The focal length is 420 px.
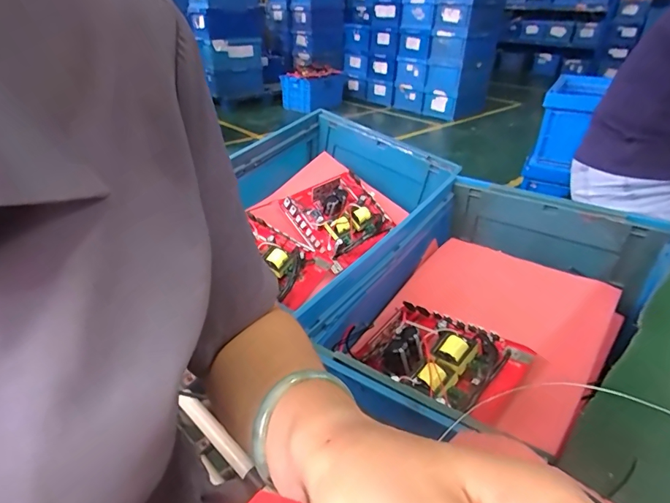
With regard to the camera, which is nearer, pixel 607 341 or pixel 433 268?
pixel 607 341

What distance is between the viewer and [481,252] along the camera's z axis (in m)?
0.798

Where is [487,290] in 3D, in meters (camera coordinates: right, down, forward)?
(0.297, 0.076, 0.829)

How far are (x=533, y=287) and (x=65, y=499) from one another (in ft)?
2.513

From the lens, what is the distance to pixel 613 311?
68.3 centimetres

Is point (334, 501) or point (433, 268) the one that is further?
point (433, 268)

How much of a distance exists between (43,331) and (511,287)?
30.76 inches

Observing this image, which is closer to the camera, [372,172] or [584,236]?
[584,236]

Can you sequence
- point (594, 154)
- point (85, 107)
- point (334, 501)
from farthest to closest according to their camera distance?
point (594, 154) → point (85, 107) → point (334, 501)

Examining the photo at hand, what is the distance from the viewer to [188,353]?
17.9 centimetres

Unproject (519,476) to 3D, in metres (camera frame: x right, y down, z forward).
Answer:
(0.051, 0.062, 0.118)

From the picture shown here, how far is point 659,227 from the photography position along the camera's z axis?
66.0cm

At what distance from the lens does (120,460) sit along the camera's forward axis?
151mm

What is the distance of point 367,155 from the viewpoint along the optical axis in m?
0.956

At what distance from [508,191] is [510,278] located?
0.159 m

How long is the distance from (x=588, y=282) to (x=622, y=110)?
49.8 centimetres

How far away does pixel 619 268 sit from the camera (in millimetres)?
700

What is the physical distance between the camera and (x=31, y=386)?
0.439 ft

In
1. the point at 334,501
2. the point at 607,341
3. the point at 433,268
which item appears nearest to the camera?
the point at 334,501

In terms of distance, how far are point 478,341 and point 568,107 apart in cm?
112.8

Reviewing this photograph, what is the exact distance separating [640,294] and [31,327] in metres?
0.796

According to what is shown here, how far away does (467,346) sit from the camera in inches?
20.40

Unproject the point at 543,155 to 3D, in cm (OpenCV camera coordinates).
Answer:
(67.6, -31.3, 139.0)
